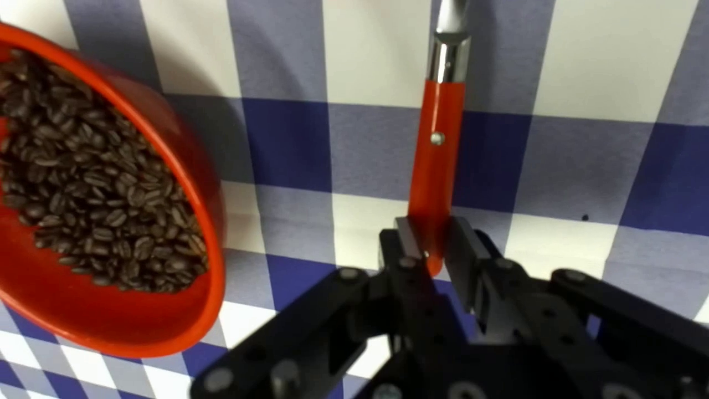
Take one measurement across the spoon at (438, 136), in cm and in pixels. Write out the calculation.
Physical size ≈ 1.6 cm
Edge pixels: (417, 134), (459, 139)
Size in the image = √((459 − 417)² + (139 − 134)²) = 42 px
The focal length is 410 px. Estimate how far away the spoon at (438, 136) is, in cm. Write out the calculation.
Depth = focal length × physical size / size in the image = 410 × 1.6 / 42 = 15.6 cm
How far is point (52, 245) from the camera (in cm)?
23.3
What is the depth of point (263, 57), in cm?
17.3
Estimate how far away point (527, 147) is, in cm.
16.3
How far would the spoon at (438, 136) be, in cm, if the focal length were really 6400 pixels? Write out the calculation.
Depth = focal length × physical size / size in the image = 6400 × 1.6 / 42 = 243.8 cm
